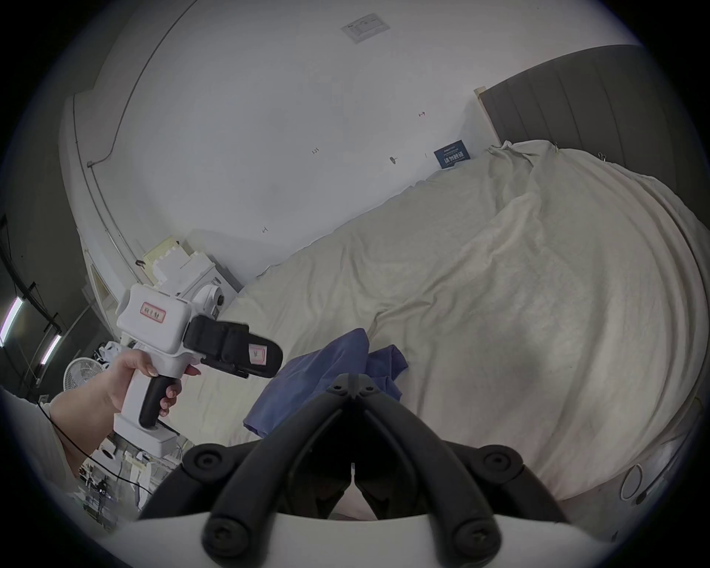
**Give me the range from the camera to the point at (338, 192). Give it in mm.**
~1160 mm

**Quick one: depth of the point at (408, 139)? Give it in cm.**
~91.8 cm

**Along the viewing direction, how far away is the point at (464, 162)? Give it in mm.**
~825 mm

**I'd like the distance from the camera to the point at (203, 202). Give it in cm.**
~131.5 cm

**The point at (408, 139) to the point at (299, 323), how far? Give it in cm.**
~104.5 cm

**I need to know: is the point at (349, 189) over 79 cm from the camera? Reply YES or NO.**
YES

